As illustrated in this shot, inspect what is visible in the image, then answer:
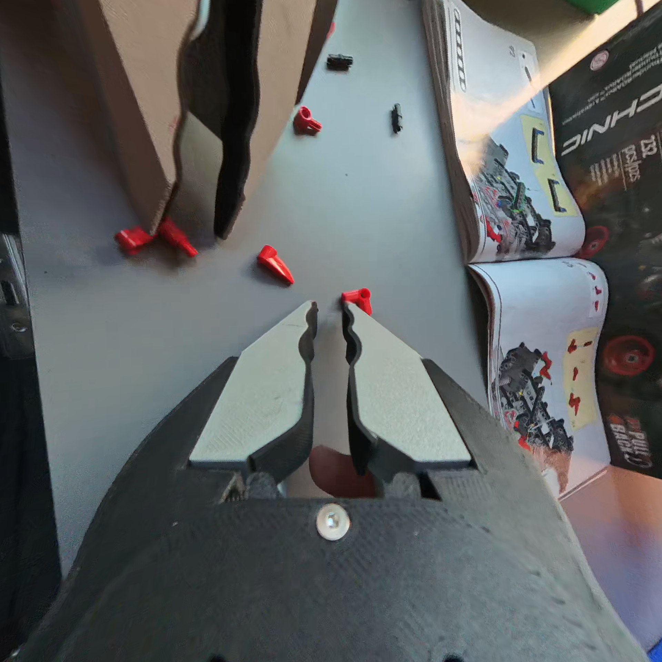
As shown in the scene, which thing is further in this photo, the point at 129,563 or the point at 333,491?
the point at 333,491

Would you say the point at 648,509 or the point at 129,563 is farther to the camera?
the point at 648,509

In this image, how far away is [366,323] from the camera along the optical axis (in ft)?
0.376

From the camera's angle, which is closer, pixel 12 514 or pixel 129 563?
pixel 129 563

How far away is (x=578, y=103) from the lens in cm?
23.4

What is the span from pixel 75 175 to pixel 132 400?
99 mm

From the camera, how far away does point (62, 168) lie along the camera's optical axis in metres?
0.117

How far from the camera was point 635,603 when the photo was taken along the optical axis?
0.243 meters

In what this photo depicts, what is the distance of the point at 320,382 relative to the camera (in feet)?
0.502

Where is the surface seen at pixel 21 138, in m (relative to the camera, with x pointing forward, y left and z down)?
(0.113, 0.126, -0.078)

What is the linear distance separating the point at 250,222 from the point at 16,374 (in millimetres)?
154

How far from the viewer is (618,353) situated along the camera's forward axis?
22.8 cm

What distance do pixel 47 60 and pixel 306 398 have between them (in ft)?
0.590

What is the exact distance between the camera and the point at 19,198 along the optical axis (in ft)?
0.365

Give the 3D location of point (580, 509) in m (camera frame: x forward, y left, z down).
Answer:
(0.226, -0.203, 0.145)

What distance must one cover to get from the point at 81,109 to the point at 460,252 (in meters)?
0.220

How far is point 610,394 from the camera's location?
237 mm

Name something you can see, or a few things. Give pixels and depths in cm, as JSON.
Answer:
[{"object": "open instruction booklet", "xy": [519, 215], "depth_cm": 20.3}, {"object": "dark box", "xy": [616, 143], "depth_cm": 21.1}, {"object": "bent connector", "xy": [133, 239], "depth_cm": 11.9}, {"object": "grey counter", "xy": [376, 215], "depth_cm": 17.5}, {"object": "cone", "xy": [274, 264], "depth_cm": 14.3}]
